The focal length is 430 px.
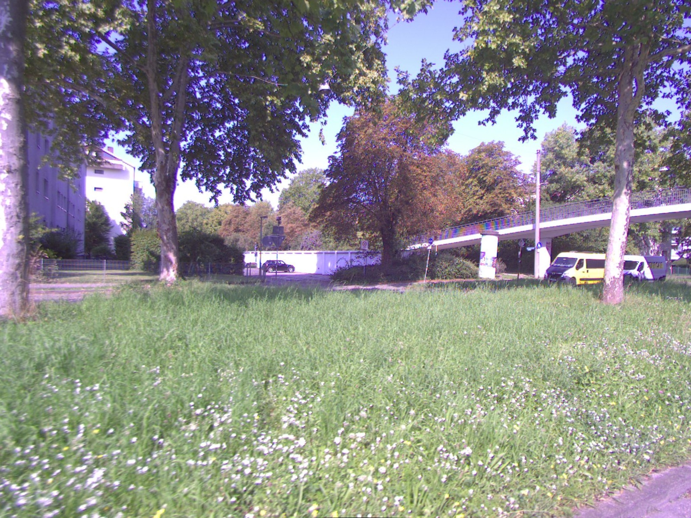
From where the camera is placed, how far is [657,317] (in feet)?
25.0

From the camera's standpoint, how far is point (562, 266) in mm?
29359

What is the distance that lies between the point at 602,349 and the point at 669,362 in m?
0.71

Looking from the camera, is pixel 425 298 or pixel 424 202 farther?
pixel 424 202

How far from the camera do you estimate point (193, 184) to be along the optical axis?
78.8 feet

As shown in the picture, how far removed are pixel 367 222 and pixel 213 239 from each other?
12427 mm

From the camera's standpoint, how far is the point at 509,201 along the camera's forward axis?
4848 centimetres

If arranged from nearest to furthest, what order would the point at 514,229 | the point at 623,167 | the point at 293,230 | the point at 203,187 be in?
the point at 623,167, the point at 203,187, the point at 514,229, the point at 293,230

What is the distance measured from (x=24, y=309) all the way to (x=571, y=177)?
5135cm

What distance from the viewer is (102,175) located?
71.5 metres

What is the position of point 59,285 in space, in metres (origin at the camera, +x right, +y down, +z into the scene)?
(-11.35, 1.04, 17.40)

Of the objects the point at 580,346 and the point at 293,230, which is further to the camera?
the point at 293,230

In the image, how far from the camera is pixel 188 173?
78.1 feet

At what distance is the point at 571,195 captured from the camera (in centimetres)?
4801

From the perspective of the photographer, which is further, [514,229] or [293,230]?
[293,230]

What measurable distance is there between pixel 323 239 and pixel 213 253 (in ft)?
94.2

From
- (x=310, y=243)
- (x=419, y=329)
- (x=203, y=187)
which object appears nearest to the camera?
(x=419, y=329)

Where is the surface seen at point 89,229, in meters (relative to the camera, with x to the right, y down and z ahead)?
(-41.43, -4.50, 70.77)

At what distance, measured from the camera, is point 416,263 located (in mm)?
32142

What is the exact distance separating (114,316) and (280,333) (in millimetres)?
2711

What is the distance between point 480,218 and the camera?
2083 inches

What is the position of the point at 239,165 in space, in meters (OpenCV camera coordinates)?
(-5.98, -5.06, 24.28)

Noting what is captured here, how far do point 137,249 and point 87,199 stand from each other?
45142 mm
